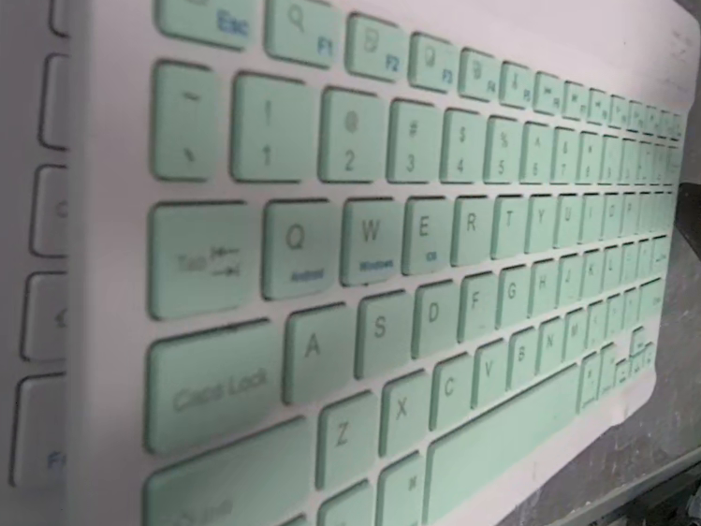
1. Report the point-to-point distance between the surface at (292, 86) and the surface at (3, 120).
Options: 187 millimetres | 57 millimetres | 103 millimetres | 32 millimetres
57 millimetres
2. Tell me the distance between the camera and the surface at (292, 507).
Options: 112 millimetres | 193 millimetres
112 millimetres
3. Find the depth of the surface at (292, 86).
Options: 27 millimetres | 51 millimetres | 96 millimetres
96 millimetres
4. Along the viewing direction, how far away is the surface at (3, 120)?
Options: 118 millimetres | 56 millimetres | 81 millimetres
118 millimetres
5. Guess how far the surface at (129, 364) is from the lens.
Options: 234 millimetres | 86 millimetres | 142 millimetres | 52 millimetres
86 millimetres
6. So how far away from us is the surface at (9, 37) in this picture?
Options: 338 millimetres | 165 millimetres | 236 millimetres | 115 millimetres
115 millimetres
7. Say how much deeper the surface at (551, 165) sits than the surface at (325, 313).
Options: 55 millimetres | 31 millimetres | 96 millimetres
55 millimetres
